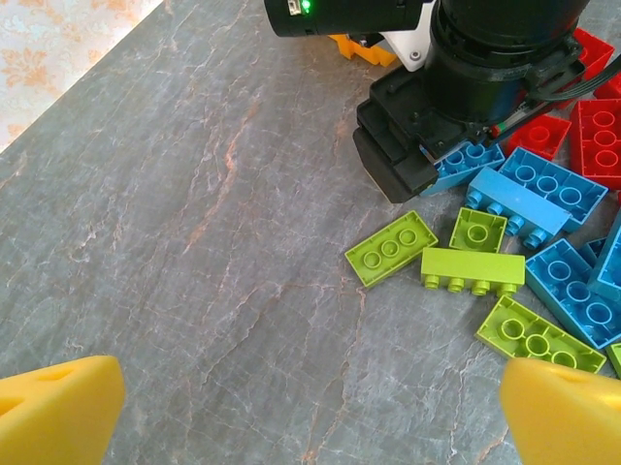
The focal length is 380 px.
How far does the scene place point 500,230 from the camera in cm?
26.4

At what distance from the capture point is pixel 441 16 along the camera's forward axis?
0.560 ft

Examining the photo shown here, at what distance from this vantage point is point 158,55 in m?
0.467

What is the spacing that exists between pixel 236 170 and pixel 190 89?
0.432ft

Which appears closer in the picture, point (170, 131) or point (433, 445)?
point (433, 445)

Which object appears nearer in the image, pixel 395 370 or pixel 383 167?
pixel 383 167

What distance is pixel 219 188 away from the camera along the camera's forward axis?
0.369m

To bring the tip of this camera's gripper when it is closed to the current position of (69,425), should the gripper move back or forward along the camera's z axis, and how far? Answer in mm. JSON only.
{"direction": "back", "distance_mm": 19}

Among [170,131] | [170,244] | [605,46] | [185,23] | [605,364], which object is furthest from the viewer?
[185,23]

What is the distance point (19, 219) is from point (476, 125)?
0.481 meters

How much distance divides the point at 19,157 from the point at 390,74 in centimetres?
47.9

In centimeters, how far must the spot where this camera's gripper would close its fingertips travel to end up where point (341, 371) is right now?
20.0

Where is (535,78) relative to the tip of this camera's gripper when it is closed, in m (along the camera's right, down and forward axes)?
(0.103, -0.105, 0.078)

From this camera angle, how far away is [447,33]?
16.8 centimetres

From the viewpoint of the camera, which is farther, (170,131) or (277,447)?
(170,131)

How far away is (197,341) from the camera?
320 mm

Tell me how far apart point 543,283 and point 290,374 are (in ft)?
0.622

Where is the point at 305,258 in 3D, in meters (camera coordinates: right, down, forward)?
(0.000, 0.021, 0.320)

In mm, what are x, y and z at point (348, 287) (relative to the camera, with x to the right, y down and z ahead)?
(34, 42, 301)

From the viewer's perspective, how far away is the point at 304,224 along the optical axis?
331mm

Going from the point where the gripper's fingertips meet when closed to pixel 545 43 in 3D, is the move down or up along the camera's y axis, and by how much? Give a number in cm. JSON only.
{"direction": "up", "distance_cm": 11.2}

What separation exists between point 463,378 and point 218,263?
8.45 inches

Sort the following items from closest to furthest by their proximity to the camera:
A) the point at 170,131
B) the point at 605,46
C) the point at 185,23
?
the point at 605,46
the point at 170,131
the point at 185,23

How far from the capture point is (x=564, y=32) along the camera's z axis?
152mm

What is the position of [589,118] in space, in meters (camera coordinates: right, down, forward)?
(0.208, -0.084, 0.277)

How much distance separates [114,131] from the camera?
44.0cm

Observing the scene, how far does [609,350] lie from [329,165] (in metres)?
0.240
